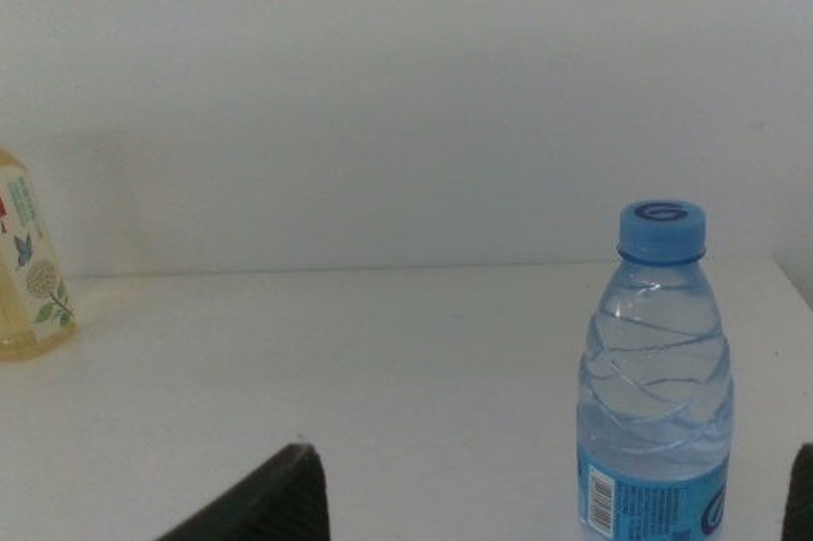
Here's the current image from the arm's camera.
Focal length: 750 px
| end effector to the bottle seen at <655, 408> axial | 14.9 cm |
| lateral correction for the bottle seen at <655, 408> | right |
